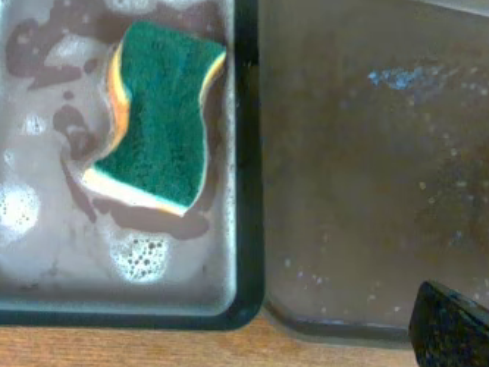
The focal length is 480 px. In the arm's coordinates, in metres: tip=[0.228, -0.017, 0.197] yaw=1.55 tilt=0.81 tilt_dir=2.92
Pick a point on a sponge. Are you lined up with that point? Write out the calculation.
Sponge: at (147, 172)
Spot straight below the gripper: (109, 308)
Gap right in the picture ≈ 0.016 m
Gap up in the picture ≈ 0.077 m
Picture right, in the arm's axes = (cos(yaw), sin(yaw)) = (cos(1.55), sin(1.55)) = (0.021, 1.000)
Picture up, in the arm's axes = (-sin(yaw), cos(yaw)) = (-1.000, 0.021)
Move = gap right × picture right + gap up × picture up = 0.016 × (0.021, 1.000) + 0.077 × (-1.000, 0.021) = (-0.077, 0.018) m
Goal = tip + move = (0.228, -0.017) + (-0.077, 0.018) = (0.151, 0.001) m
Length of the move = √((-0.077)² + 0.018²) = 0.079 m
Lined up (within 0.02 m)? 0.079 ≥ 0.02, so no
